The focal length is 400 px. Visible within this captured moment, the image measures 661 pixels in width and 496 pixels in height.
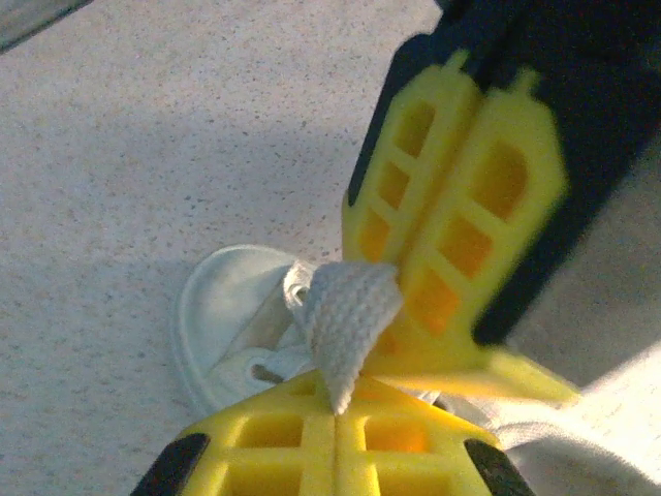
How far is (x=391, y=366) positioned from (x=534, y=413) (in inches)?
3.58

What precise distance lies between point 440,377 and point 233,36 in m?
0.401

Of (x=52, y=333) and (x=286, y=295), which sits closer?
(x=286, y=295)

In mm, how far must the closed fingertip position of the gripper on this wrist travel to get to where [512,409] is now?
77

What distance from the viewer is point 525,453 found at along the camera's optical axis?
0.140 metres

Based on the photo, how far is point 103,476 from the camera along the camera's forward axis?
0.192 metres

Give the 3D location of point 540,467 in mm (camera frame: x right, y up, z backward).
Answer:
(74, -78, -141)

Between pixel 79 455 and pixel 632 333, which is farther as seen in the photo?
pixel 79 455

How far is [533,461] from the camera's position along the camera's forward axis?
140 mm

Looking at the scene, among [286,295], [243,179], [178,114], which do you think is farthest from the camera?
[178,114]

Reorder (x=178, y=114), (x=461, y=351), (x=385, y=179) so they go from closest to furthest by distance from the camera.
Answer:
1. (x=461, y=351)
2. (x=385, y=179)
3. (x=178, y=114)

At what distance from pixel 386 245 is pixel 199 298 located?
0.433 feet

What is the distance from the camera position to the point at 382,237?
0.085 m

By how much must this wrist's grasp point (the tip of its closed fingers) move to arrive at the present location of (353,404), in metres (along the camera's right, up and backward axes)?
(0.003, 0.005, 0.019)

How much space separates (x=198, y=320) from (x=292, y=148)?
16.8 centimetres

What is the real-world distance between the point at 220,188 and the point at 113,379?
5.46 inches

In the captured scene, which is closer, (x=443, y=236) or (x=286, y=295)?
(x=443, y=236)

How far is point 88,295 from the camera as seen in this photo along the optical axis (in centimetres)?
24.1

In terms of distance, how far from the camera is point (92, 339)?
227 millimetres

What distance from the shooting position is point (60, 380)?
21.5 cm

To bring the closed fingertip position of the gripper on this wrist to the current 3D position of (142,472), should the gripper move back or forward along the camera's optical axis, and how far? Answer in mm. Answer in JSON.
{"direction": "forward", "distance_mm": 100}

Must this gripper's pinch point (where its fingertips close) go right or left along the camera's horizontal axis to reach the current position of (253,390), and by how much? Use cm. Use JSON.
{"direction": "left", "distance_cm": 3.4}

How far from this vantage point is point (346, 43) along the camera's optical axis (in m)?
0.378

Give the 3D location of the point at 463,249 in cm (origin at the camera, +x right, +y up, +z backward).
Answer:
(2.1, 0.0, -6.5)

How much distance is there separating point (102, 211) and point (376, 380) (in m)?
0.258

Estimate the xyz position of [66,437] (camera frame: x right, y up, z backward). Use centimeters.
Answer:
(-13.3, -9.6, -20.1)

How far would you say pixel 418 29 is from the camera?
1.290 ft
